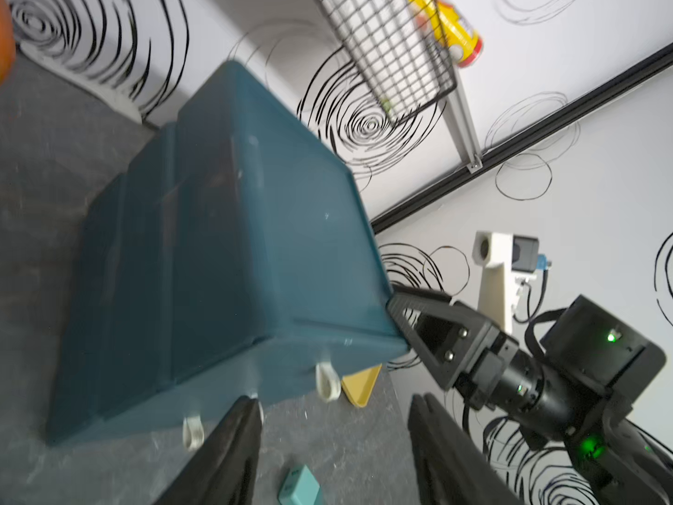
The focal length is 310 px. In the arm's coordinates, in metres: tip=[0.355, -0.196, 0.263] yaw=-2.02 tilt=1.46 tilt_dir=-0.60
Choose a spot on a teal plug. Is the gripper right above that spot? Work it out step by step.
Teal plug: at (298, 487)
Where the gripper would land: below the picture
Offset right in the picture ≈ 0.247 m
Offset up in the picture ≈ 0.069 m
Picture right, in the arm's axes = (cos(yaw), sin(yaw)) = (cos(-2.02), sin(-2.02)) = (-0.434, -0.901)
Picture up, in the arm's axes = (-sin(yaw), cos(yaw)) = (0.901, -0.434)
Move = offset right × picture right + offset up × picture up = 0.247 × (-0.434, -0.901) + 0.069 × (0.901, -0.434) = (-0.045, -0.252) m
Target = tip + move = (0.355, -0.196) + (-0.045, -0.252) = (0.310, -0.448) m
Length of the move = √((-0.045)² + (-0.252)²) = 0.256 m
Lined up (within 0.02 m)? 0.256 ≥ 0.02, so no
